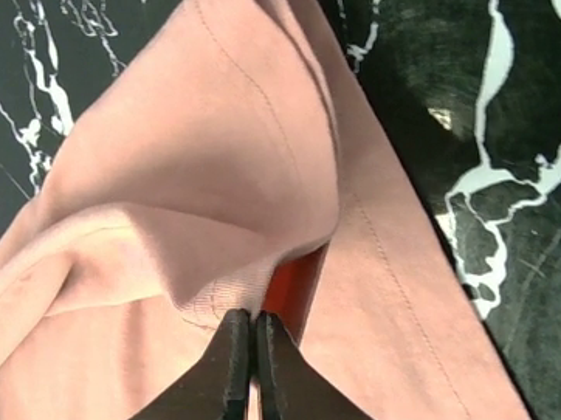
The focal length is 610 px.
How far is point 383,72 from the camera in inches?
7.20

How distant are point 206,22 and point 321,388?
0.449 feet

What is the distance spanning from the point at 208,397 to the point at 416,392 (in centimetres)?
14.3

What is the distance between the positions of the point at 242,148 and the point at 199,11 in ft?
0.148

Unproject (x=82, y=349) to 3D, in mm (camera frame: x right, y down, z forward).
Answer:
(-111, 78, 333)

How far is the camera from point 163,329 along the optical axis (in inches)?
11.30

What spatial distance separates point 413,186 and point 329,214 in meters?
0.029

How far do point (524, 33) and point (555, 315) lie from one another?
0.080 meters

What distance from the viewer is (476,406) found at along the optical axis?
0.659 ft

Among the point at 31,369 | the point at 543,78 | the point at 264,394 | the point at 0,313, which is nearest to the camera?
the point at 264,394

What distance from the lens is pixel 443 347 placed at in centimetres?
20.0

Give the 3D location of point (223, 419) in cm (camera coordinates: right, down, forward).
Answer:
(-0.8, 2.8, 8.0)

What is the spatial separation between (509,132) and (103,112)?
0.485 ft

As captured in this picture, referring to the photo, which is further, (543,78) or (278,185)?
(278,185)

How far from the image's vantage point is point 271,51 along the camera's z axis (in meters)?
0.184

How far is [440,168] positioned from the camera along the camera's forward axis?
0.183 metres

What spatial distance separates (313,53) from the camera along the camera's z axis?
178 millimetres

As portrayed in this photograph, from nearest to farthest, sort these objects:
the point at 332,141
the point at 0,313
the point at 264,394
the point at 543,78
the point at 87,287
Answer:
1. the point at 264,394
2. the point at 543,78
3. the point at 332,141
4. the point at 87,287
5. the point at 0,313

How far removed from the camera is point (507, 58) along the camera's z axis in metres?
0.162

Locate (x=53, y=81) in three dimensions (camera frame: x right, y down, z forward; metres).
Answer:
(-0.103, -0.058, 0.275)

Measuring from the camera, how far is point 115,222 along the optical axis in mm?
234

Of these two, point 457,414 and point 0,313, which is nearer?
point 457,414

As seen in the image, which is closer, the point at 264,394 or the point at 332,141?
the point at 264,394
